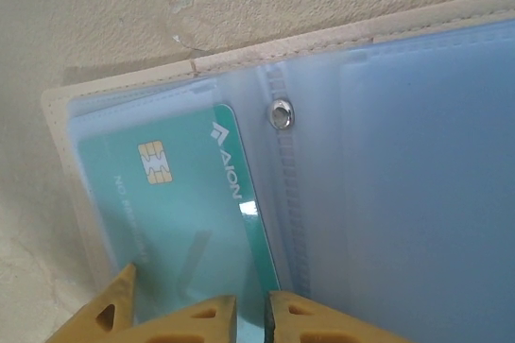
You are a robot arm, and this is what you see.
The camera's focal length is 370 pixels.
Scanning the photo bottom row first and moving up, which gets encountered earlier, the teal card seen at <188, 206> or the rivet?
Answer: the teal card
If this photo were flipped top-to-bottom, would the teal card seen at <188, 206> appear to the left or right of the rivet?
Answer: left
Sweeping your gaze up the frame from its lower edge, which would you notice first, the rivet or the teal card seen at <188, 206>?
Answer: the teal card
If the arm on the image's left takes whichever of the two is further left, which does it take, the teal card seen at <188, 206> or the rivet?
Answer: the teal card
